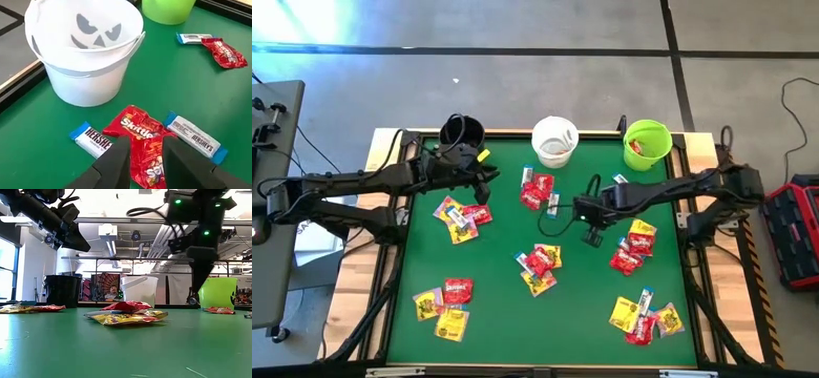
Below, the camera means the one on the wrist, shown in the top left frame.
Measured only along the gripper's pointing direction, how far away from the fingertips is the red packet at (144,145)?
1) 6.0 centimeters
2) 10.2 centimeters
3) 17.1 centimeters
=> 3
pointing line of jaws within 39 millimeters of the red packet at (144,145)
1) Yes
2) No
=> 2
